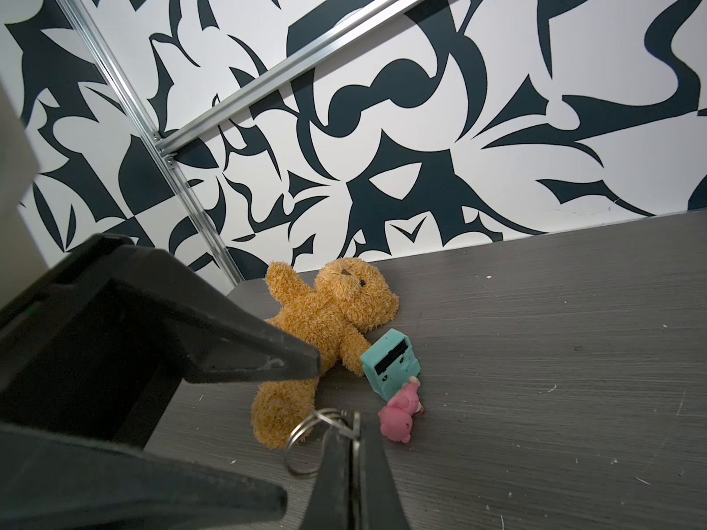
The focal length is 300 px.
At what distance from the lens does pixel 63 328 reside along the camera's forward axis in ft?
0.308

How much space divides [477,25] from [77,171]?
85.3 centimetres

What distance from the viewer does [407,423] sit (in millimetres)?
313

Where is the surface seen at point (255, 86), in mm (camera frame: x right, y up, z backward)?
(-199, 339, -605)

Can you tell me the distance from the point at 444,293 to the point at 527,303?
12.5 cm

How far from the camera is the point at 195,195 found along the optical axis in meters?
0.869

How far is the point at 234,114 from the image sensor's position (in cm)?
69.0

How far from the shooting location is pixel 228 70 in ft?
2.100

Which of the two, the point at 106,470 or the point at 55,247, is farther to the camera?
the point at 55,247

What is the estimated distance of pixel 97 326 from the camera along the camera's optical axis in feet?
0.344

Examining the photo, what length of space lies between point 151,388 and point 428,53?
1.886 feet

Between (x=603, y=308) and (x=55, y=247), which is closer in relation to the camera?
(x=603, y=308)

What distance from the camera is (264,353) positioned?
0.382ft

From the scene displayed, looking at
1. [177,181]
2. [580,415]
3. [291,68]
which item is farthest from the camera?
[177,181]

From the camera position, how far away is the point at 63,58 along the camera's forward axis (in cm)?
67.8

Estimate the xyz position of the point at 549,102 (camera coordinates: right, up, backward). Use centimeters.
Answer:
(31.1, 24.2, -47.4)

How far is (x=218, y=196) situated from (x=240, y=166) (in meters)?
0.131

